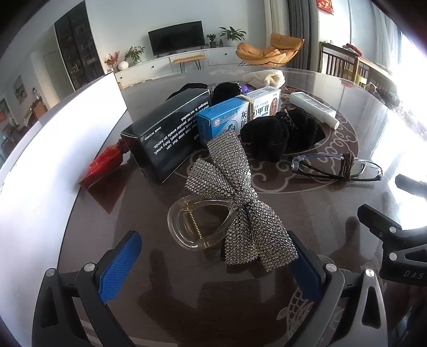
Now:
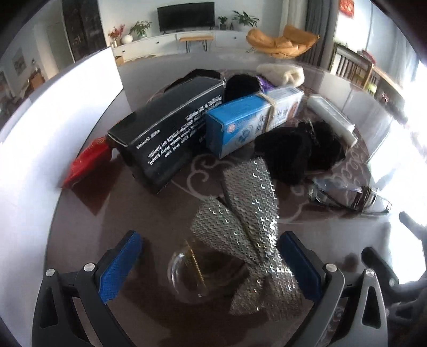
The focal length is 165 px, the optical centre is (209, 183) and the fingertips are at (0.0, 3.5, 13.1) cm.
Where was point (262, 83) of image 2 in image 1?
[247, 88]
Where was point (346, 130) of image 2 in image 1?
[326, 115]
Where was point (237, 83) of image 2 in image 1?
[222, 90]
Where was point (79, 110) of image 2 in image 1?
[88, 128]
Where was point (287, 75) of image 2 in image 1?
[268, 78]
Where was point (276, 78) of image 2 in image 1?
[258, 83]
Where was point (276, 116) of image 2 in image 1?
[257, 112]
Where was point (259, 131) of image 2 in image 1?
[244, 125]
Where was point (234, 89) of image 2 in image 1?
[220, 95]
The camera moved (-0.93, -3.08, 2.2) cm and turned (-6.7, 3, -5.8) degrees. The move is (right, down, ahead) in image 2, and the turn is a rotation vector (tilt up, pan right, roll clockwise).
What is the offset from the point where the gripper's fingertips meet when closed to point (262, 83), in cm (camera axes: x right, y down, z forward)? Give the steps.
Same point in image 1: (247, 88)
Lens distortion: too large to triangulate
Depth ≈ 19.0 cm
Right of the camera ≈ 7.4 cm
Down from the camera ≈ -14.0 cm
From the fingertips = (right, down, depth) - fingertips = (7.4, -14.0, 19.0) - (0.0, 3.5, 13.1) = (7.4, -17.5, 5.9) cm
If I closed now, would that point be between the fingertips? no
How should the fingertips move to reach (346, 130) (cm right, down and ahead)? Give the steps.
Same point in image 1: (326, 115)
Lens distortion: large, but it mostly cancels out here
Without the rotation = (326, 115) rotated by (6.7, -3, 5.8) degrees = (326, 107)
Parallax in y = 107 - 130 = -23 px
Pixels from centre = 107 - 183 = -76 px
Depth = (focal length · move down - pixels from centre · move ahead) / parallax = (165 · (-3.08) - (-76) · 2.2) / (-23) = (-508.2 - (-167.2)) / (-23) = -341 / (-23) = 14.8 cm
Right of the camera ≈ 17.6 cm
Down from the camera ≈ -6.9 cm
From the fingertips = (right, down, depth) - fingertips = (17.6, -6.9, 14.8) - (0.0, 3.5, 13.1) = (17.6, -10.4, 1.7) cm
If I closed now, would that point be between the fingertips? no
